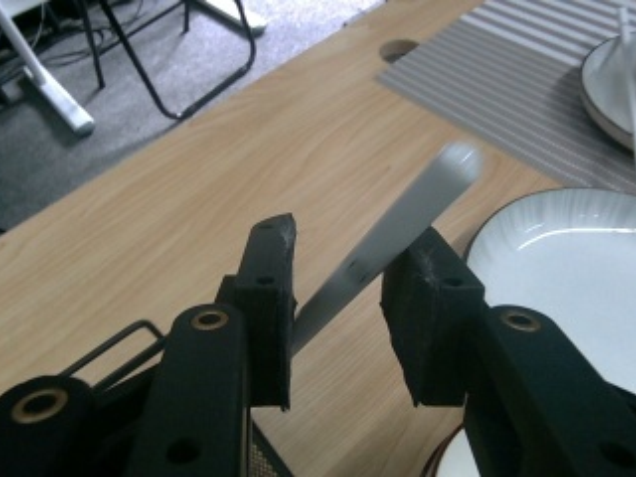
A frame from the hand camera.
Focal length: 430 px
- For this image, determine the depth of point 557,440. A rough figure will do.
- 2 in, roughly.
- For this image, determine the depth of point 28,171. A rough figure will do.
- 52 in, roughly.
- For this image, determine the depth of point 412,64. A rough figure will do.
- 18 in, roughly.
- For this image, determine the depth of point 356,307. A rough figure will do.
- 12 in, roughly.
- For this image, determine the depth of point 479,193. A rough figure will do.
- 14 in, roughly.
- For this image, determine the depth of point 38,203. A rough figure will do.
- 49 in, roughly.
